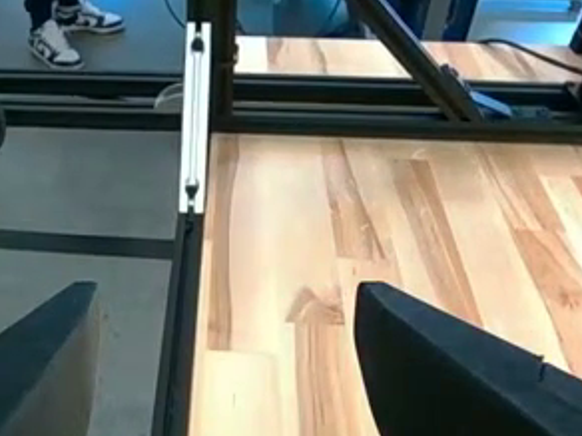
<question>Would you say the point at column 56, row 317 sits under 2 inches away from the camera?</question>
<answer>no</answer>
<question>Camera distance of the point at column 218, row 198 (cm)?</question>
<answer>roughly 51.7 centimetres</answer>
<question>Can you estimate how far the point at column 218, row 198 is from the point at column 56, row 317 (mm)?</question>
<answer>roughly 433 millimetres</answer>
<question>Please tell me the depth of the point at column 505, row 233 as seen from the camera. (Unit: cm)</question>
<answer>roughly 52.0 centimetres</answer>
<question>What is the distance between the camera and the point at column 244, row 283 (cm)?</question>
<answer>roughly 45.2 centimetres</answer>
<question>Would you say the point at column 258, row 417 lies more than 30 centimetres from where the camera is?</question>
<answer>yes</answer>
